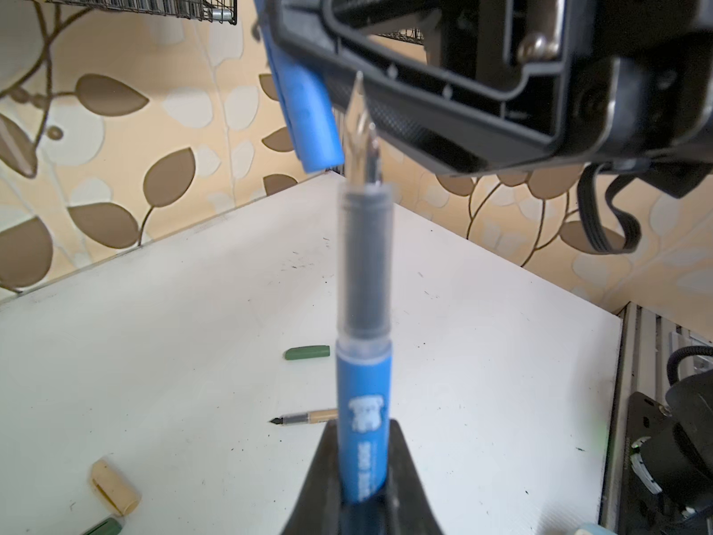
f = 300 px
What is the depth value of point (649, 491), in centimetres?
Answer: It's about 30.9 cm away.
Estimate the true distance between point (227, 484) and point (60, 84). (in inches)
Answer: Roughly 19.7 in in a straight line.
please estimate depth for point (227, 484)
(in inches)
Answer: Its depth is about 11.6 in.
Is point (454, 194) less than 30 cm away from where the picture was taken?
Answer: Nope.
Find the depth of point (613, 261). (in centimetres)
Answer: Around 53.7 cm.
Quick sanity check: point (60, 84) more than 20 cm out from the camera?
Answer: Yep.
